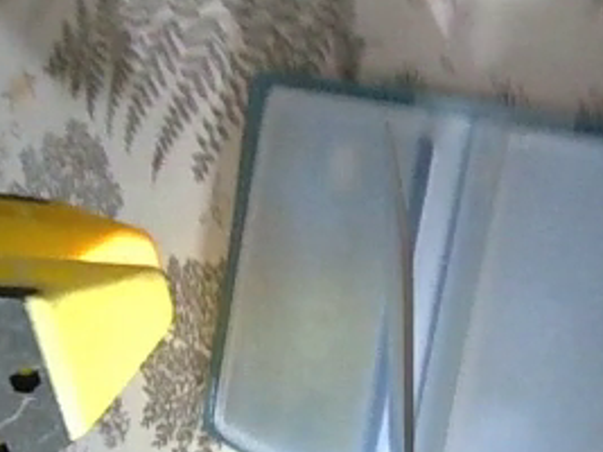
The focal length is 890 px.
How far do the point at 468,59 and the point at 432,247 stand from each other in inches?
1.75

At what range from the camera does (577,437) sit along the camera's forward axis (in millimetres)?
168

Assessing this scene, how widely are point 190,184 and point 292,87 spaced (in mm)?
60

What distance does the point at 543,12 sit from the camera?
0.613 feet

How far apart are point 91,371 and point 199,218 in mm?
78

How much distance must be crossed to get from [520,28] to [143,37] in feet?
0.471

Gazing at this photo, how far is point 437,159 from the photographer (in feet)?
0.635

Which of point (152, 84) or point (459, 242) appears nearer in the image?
point (459, 242)

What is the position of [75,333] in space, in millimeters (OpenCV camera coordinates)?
(-48, 23, 196)

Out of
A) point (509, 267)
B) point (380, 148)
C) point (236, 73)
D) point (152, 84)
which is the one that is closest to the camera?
point (509, 267)

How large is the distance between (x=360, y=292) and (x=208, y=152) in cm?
8.1

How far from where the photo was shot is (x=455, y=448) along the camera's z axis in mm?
188

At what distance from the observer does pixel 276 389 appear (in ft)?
0.741

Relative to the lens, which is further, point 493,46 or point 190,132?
point 190,132

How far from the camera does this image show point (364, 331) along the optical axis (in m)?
0.206

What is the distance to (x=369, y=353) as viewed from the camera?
0.205m

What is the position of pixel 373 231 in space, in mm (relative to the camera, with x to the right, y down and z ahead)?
(17, 1, 205)

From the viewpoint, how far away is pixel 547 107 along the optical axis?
185 millimetres

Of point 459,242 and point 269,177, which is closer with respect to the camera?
point 459,242

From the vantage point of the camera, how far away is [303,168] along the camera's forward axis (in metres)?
0.220

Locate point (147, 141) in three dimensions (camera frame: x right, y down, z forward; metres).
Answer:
(-0.048, -0.027, 0.288)

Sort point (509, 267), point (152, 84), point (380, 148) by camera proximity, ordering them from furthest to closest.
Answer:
point (152, 84), point (380, 148), point (509, 267)

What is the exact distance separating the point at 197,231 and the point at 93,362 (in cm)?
7.5
